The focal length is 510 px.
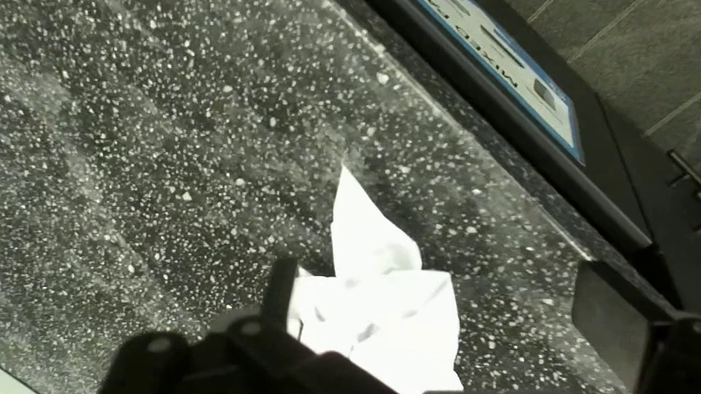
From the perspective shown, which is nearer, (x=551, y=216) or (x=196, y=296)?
(x=551, y=216)

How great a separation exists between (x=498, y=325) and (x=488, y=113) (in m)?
0.189

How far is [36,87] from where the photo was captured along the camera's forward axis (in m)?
0.289

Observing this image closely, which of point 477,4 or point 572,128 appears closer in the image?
point 572,128

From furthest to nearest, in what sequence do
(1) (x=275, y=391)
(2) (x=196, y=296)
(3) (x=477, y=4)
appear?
(3) (x=477, y=4) > (2) (x=196, y=296) > (1) (x=275, y=391)

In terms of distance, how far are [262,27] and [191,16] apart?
3.8 centimetres

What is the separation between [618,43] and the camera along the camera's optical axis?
936mm

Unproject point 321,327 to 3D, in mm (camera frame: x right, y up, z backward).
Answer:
(-13, -60, -236)

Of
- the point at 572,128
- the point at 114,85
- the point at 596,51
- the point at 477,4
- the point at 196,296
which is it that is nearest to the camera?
the point at 114,85

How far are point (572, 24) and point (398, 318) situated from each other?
2.941 ft

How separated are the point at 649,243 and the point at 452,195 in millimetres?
234

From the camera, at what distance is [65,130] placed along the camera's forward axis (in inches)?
11.60

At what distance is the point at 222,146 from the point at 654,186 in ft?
1.677

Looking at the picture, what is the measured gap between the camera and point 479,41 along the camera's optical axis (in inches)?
17.59

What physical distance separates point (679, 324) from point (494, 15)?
0.592m

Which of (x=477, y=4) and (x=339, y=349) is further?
(x=477, y=4)

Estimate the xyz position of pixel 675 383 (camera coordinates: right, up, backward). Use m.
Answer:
(0.056, -0.033, -0.090)

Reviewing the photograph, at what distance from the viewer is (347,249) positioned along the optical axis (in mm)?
233

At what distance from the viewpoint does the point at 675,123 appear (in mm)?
956

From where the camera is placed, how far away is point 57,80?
0.282 metres

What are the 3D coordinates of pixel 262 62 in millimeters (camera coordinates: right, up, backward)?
(-41, 62, -238)

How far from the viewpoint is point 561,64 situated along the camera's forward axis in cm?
81.9

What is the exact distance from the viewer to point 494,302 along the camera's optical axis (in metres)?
0.244
